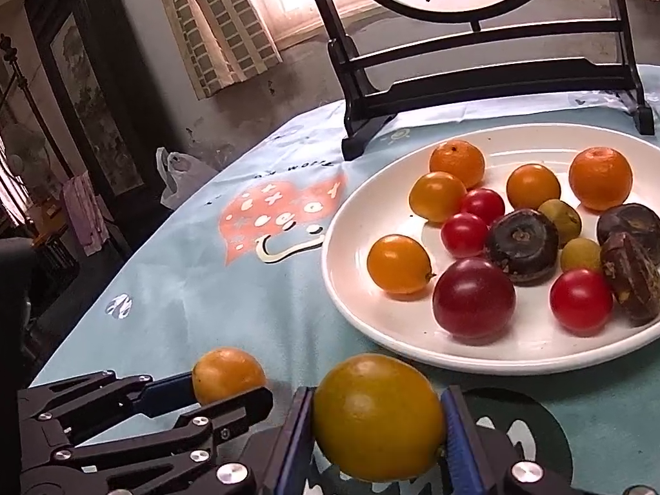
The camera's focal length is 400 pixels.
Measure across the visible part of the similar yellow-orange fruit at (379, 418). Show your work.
Actual span ≈ 4.0 cm
Edges: (379, 353), (379, 482)
Span in pixels = 482 − 353 = 129 px
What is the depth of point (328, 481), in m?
0.172
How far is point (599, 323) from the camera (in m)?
0.163
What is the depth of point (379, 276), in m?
0.229
